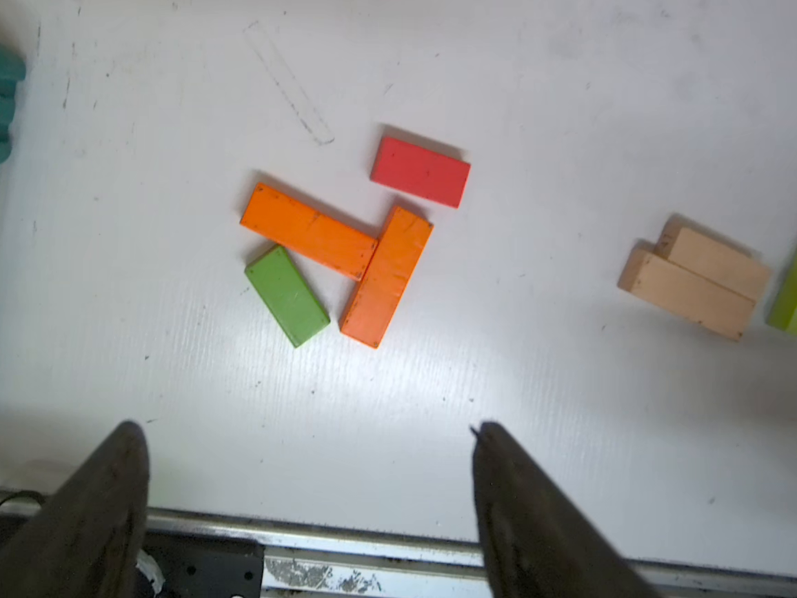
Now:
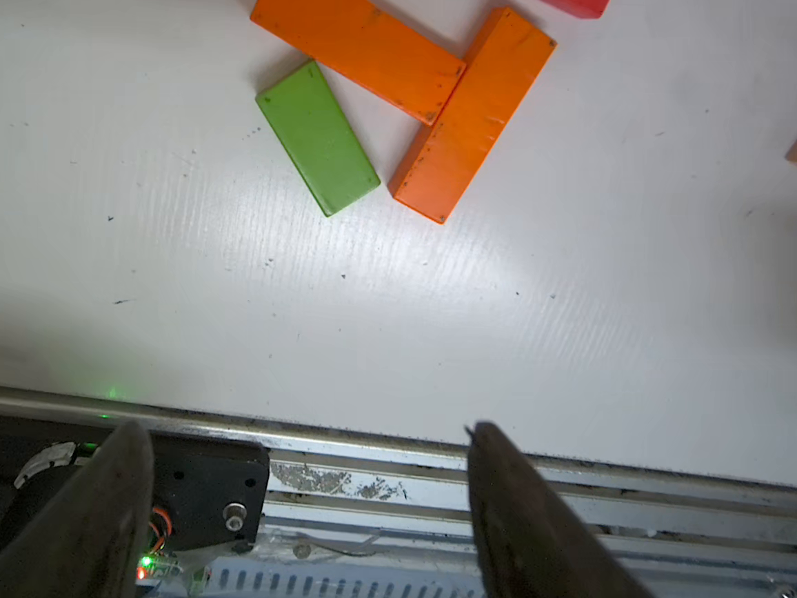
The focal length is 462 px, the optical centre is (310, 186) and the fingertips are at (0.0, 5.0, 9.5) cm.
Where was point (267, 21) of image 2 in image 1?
[250, 224]
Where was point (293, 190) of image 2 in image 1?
[272, 330]
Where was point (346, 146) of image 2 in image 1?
[305, 299]
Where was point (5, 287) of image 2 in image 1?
[69, 413]
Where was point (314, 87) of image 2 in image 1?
[282, 261]
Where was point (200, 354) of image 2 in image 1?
[208, 462]
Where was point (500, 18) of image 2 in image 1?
[395, 212]
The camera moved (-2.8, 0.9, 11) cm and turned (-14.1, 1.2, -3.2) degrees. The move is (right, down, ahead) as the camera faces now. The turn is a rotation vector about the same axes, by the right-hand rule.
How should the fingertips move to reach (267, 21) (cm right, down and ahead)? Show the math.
In image 1: (250, 224)
Lens distortion: small, but non-square pixels can throw off triangulation
Depth ≈ 18.5 cm
Right of the camera ≈ -1.7 cm
Down from the camera ≈ -6.2 cm
Offset = (right, down, depth) - fingertips = (-1.7, -6.2, 18.5) - (0.0, 5.0, 9.5) = (-1.7, -11.2, 9.0) cm
If I closed now, would that point be between the fingertips? no
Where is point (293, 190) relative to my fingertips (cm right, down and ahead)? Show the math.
In image 1: (272, 330)
Lens distortion: small
Corrected for the turn = (272, 330) rotated by (14.1, -1.2, 3.2) degrees = (260, 210)
Shift in x = 260 - 293 = -33 px
Pixels from centre = 260 - 310 = -50 px
Depth = (focal length * move right - pixels from centre * move ahead) / shift = (462 * (-2.8) - (-50) * 11) / (-33) = (-1293.6 - (-550)) / (-33) = -743.6 / (-33) = 22.5 cm
Right of the camera = (x - centre x) * depth / focal length = (293 - 310) * 22.5 / 462 = -0.8 cm
Down from the camera = (y - centre y) * depth / focal length = (190 - 186) * 22.5 / 462 = 0.2 cm
Offset = (right, down, depth) - fingertips = (-0.8, 0.2, 22.5) - (0.0, 5.0, 9.5) = (-0.8, -4.8, 13.0) cm
If I closed now, would that point be between the fingertips? no
